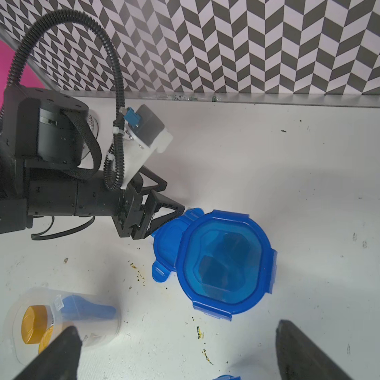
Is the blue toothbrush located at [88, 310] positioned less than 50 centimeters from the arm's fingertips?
yes

